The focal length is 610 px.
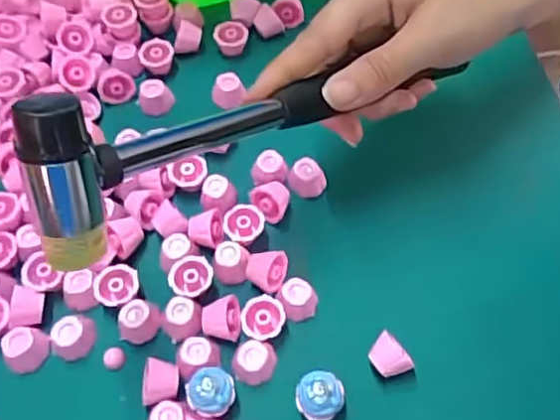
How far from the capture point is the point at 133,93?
365mm

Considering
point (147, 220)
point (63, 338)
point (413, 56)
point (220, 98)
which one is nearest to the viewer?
point (413, 56)

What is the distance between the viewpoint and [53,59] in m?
0.362

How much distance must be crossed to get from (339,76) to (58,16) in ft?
0.657

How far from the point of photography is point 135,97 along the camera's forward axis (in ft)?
1.203

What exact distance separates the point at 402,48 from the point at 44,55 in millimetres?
229

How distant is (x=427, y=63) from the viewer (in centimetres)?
26.5

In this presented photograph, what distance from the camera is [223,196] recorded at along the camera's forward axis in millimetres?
321

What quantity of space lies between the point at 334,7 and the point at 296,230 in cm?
11.9

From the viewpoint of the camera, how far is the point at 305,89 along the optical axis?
262mm

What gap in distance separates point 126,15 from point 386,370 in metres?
0.255

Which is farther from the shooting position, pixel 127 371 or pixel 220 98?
pixel 220 98

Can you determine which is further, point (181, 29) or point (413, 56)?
point (181, 29)

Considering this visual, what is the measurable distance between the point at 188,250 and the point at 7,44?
6.87 inches

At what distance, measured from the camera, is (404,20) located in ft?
0.867

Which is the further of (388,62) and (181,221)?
(181,221)

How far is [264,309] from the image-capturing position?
0.291 metres

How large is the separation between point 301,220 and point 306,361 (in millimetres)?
74

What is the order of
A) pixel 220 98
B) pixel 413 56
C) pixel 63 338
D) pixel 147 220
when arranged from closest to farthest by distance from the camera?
1. pixel 413 56
2. pixel 63 338
3. pixel 147 220
4. pixel 220 98

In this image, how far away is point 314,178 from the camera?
1.064 ft

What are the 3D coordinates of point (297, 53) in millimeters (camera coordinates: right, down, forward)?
(7, -67, 256)

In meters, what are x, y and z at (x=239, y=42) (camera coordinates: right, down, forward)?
(-0.025, -0.104, 0.373)

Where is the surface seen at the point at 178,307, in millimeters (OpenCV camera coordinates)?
(-48, 46, 294)
